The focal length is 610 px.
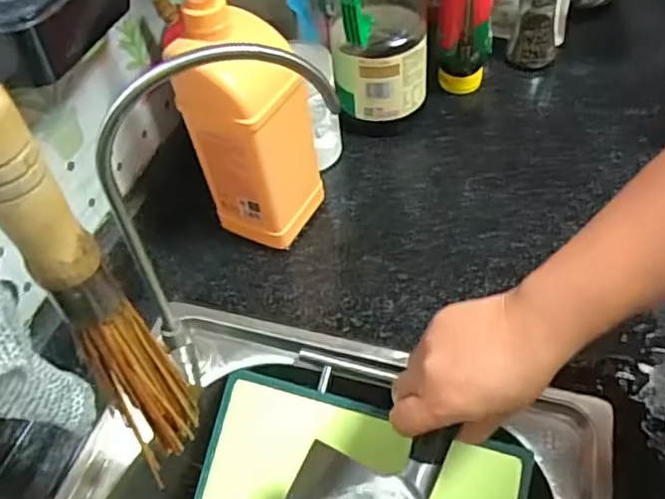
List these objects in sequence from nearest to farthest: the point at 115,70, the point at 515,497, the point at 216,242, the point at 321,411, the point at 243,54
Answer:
the point at 243,54, the point at 515,497, the point at 321,411, the point at 115,70, the point at 216,242

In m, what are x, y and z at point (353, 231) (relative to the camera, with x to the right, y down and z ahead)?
(0.023, -0.020, 0.636)

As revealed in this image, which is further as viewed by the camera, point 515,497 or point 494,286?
point 494,286

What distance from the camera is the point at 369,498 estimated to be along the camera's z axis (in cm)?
43.2

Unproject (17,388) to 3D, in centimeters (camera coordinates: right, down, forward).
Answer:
(-12.6, 5.5, 25.4)

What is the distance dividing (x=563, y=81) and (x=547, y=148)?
0.459 ft

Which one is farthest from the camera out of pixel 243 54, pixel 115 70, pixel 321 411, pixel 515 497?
pixel 115 70

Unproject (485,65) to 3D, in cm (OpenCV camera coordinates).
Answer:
(19.8, -23.8, 77.4)

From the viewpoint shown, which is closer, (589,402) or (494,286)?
(589,402)

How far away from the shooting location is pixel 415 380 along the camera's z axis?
404 mm

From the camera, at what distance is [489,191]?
0.652 m

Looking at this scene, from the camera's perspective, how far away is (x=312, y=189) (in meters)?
0.650

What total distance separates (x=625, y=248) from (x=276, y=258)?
1.160ft

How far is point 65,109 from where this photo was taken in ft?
1.760

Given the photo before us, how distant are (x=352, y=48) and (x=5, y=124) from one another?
47.7 centimetres

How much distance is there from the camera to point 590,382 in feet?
1.639

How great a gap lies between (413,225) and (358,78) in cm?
17.1

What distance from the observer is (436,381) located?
392 millimetres

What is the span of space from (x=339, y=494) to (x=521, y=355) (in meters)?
0.165

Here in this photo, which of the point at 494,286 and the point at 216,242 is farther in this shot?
the point at 216,242

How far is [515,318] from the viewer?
0.381 metres

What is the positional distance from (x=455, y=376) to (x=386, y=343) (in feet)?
0.543

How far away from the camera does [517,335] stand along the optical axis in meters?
0.378
